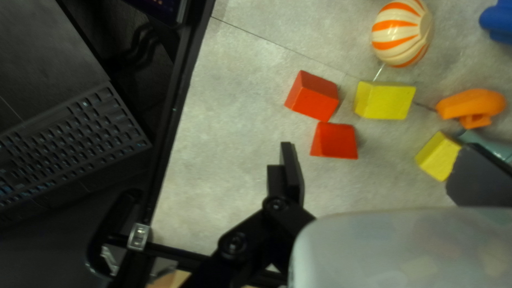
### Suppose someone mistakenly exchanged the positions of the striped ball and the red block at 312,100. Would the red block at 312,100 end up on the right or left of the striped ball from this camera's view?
right

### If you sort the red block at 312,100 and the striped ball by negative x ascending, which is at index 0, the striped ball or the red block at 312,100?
the striped ball

